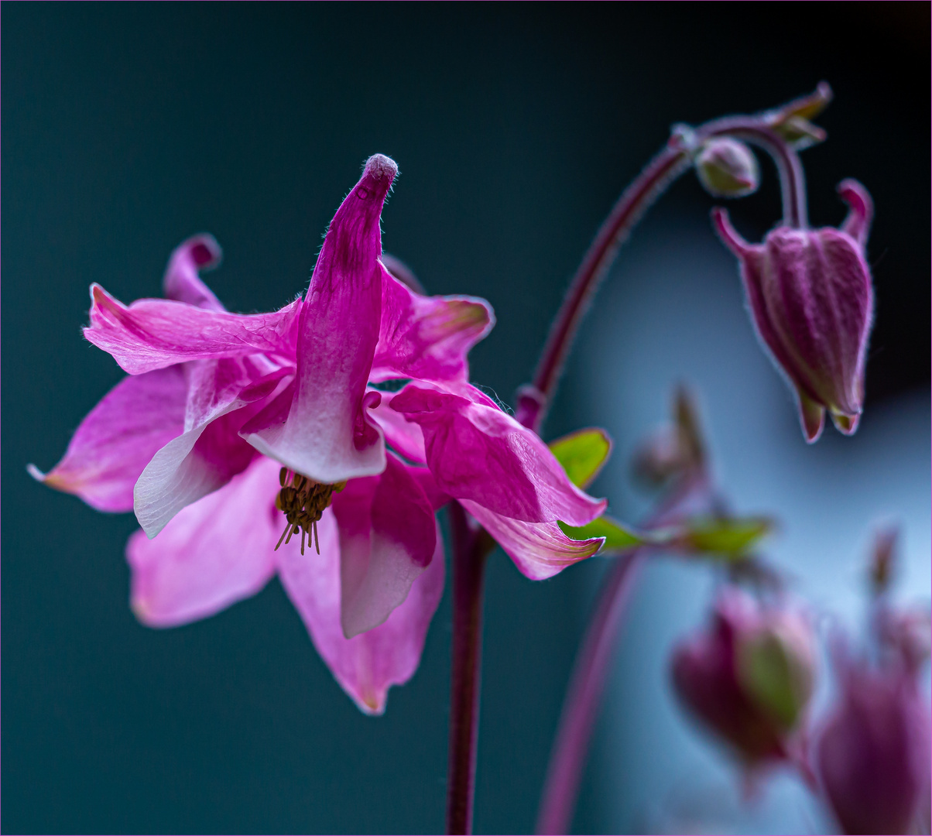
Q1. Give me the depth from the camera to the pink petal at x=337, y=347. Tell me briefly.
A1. The depth is 9.7 centimeters.

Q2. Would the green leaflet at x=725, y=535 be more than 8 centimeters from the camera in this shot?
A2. yes

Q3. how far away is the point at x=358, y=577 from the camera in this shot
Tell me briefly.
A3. Approximately 10.6 centimeters.

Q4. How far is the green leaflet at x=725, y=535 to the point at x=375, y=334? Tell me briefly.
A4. Straight line: 6.9 centimeters.

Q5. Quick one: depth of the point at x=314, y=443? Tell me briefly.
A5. Somewhere near 9.4 centimeters.

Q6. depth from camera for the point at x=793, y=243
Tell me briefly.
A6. About 11.9 centimeters from the camera.

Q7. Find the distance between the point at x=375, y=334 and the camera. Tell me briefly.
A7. Estimated at 9.7 centimeters.

